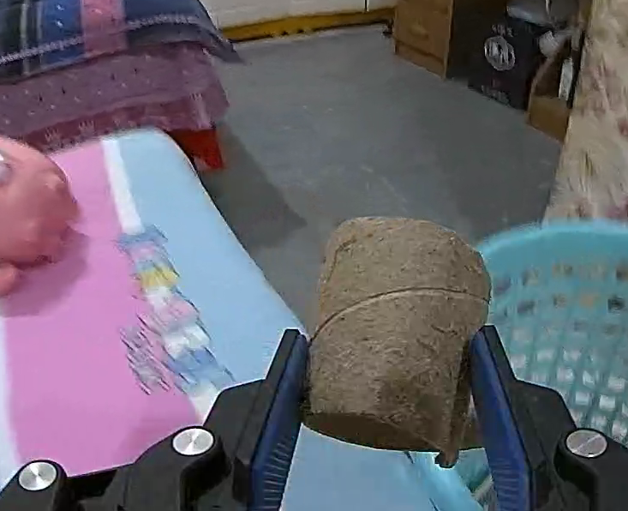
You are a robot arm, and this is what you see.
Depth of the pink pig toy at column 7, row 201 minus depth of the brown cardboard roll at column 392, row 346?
16.7 cm.
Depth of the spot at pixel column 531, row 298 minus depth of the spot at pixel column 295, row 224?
-89.8 cm.
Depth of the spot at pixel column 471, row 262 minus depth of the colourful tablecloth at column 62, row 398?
-11.3 cm.
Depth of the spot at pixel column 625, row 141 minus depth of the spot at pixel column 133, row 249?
29.2 cm.
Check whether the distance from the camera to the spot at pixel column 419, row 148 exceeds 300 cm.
no
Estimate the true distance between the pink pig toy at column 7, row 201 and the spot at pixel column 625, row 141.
Best guess: 69.9 cm.
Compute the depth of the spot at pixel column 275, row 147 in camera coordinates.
Its depth is about 152.2 cm.
